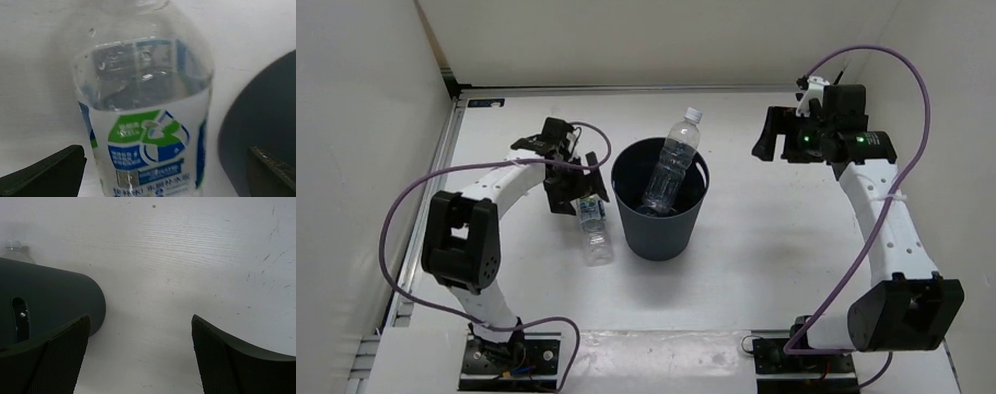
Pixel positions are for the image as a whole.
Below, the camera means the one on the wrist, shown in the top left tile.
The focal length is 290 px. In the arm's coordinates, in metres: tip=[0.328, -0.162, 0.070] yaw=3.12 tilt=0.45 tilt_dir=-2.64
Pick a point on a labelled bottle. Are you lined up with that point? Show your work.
Labelled bottle: at (146, 148)
Spot straight below the gripper: (163, 152)
Gap right in the picture ≈ -0.011 m
Gap up in the picture ≈ 0.014 m
Picture right, in the arm's axes = (cos(yaw), sin(yaw)) = (cos(3.12), sin(3.12)) = (-1.000, 0.022)
Picture up, in the arm's axes = (-sin(yaw), cos(yaw)) = (-0.022, -1.000)
Move = gap right * picture right + gap up * picture up = -0.011 * (-1.000, 0.022) + 0.014 * (-0.022, -1.000) = (0.011, -0.014) m
New position = tip + move = (0.328, -0.162) + (0.011, -0.014) = (0.339, -0.176) m
Distance to move = sqrt(0.011^2 + (-0.014)^2) = 0.018 m
Lined up (within 0.02 m)? 0.018 < 0.02, so yes
